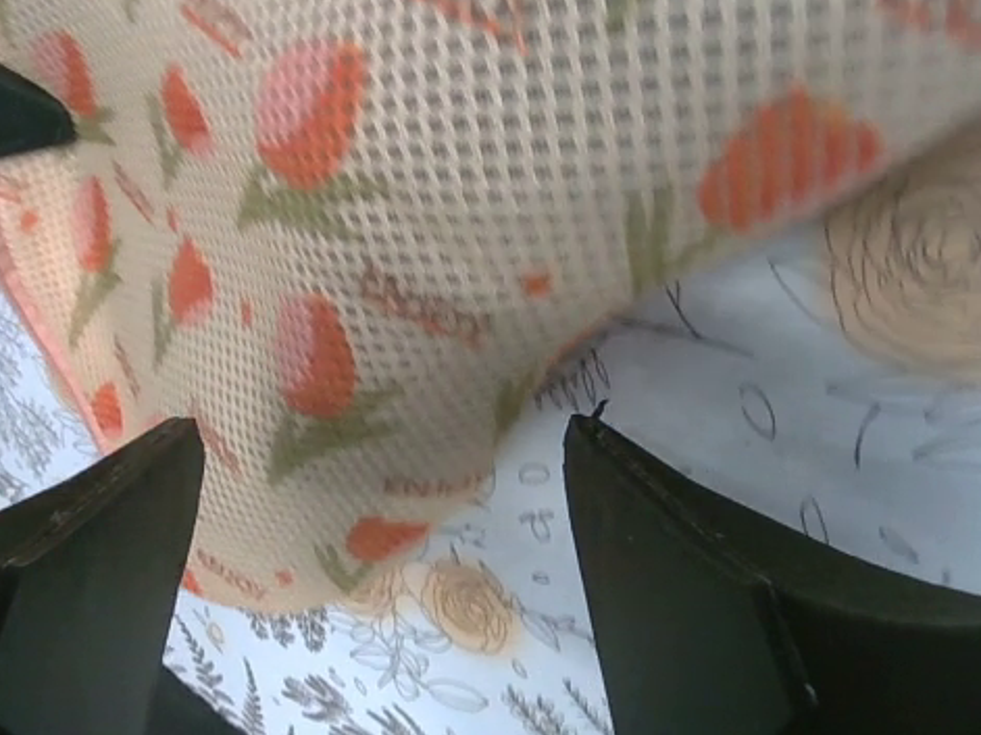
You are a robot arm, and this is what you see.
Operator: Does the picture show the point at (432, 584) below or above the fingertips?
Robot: below
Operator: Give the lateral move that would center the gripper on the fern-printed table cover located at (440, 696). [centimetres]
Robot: right 1.6 cm
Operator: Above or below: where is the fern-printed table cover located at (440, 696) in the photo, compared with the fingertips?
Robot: below
